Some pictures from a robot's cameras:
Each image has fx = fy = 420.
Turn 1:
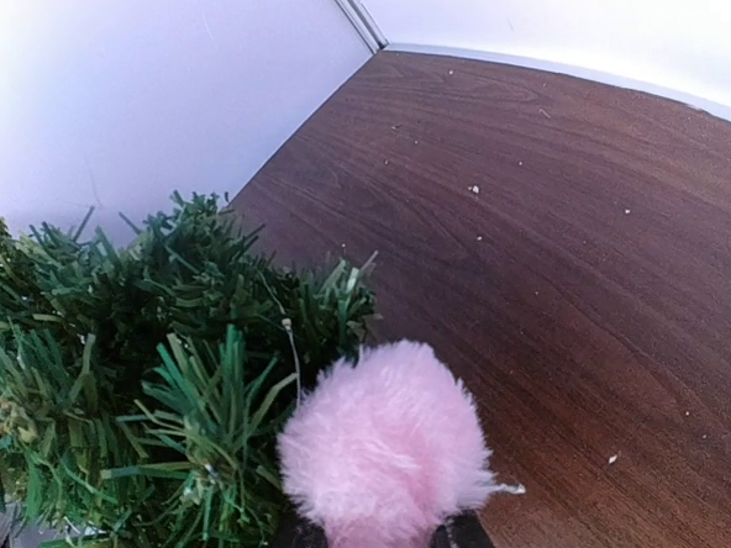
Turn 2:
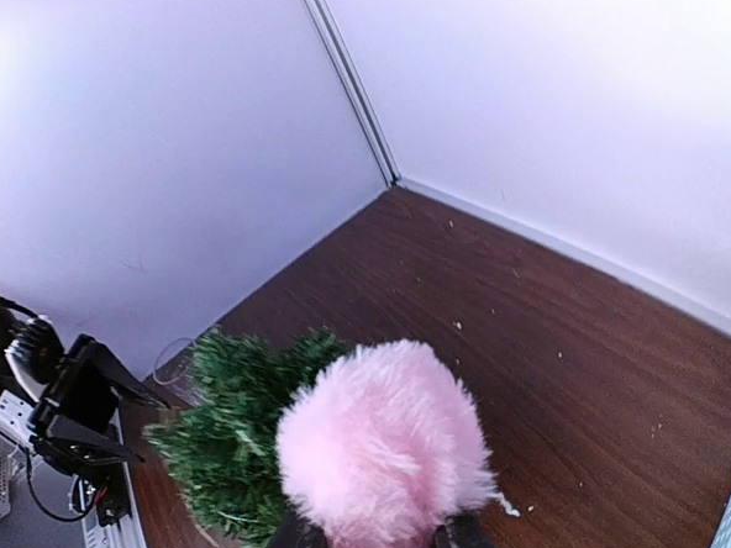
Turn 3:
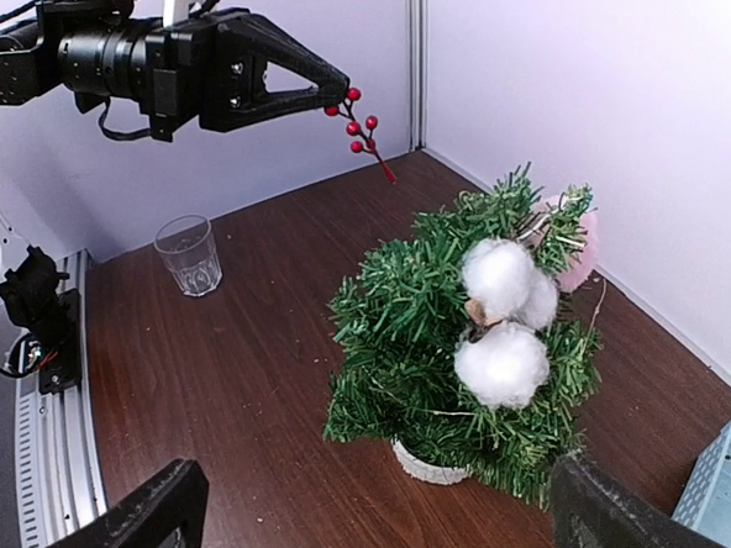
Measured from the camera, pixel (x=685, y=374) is 41.5 centimeters away.
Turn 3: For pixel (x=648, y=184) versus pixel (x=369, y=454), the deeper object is pixel (x=648, y=184).
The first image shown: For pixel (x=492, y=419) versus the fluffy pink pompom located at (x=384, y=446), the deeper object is pixel (x=492, y=419).
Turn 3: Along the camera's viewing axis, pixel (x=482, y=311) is 17.9 centimeters out.
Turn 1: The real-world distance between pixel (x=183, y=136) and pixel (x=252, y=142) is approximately 11.8 centimeters.
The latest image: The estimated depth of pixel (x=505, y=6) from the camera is 54.2 centimeters.
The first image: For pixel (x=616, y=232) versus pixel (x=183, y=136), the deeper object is pixel (x=183, y=136).
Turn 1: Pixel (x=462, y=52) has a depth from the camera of 50.3 centimeters.
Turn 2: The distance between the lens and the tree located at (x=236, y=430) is 19.7 centimeters.
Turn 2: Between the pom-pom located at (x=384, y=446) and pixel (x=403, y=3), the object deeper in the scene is pixel (x=403, y=3).
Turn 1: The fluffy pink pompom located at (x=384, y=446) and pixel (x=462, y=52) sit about 55.5 centimeters from each other.
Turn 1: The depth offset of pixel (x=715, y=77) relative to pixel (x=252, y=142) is -40.2 centimeters.
